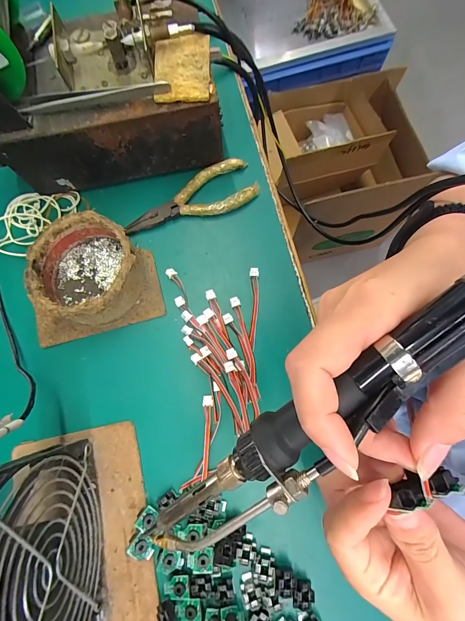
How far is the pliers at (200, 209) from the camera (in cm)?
27.8
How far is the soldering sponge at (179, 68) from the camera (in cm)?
22.6
